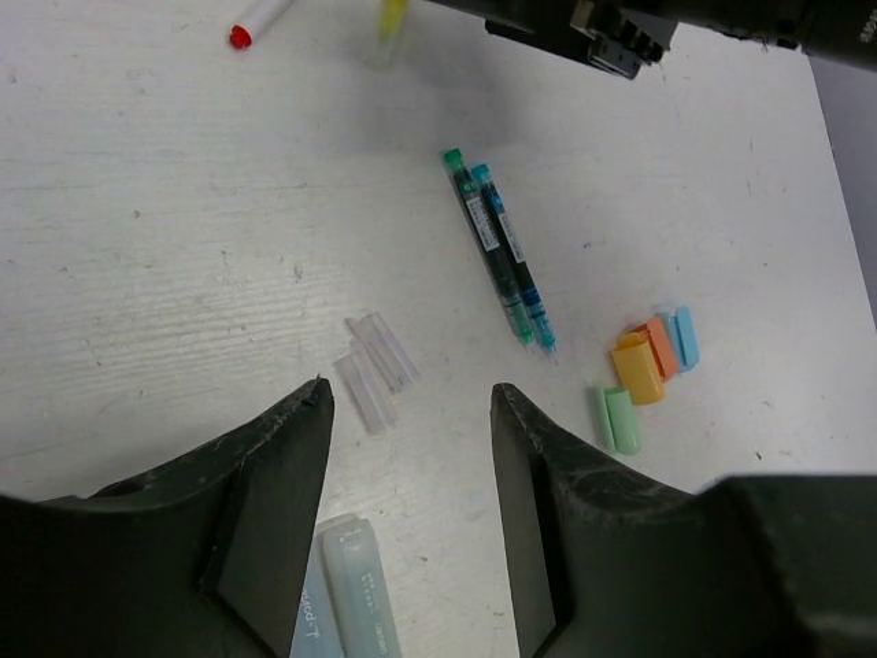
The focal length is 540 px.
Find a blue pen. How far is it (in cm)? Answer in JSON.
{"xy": [491, 198], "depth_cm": 30.3}
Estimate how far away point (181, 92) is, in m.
0.231
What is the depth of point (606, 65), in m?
0.231
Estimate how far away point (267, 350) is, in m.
0.237
